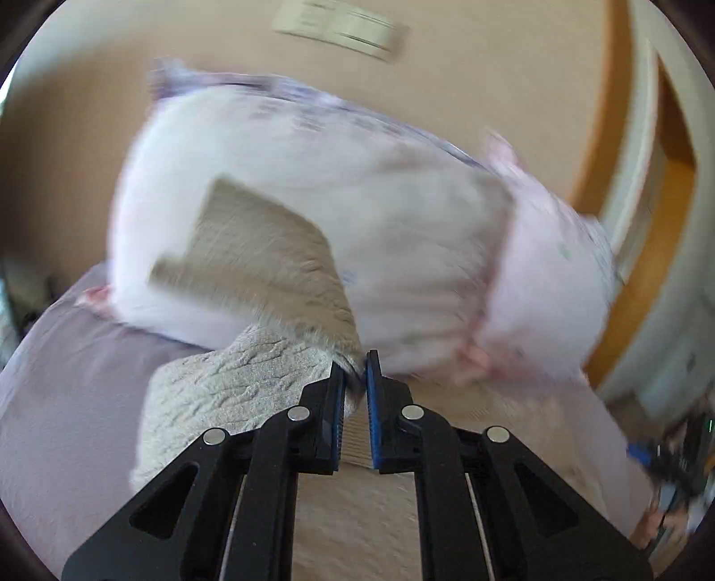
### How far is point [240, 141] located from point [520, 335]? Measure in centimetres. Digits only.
48.7

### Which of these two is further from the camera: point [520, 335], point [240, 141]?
point [520, 335]

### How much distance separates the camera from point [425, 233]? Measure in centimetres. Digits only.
29.6

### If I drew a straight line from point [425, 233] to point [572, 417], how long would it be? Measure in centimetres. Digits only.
47.4

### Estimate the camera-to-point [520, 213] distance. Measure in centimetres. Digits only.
34.8

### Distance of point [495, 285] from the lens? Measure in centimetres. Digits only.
36.3

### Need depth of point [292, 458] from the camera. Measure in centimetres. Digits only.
6.2

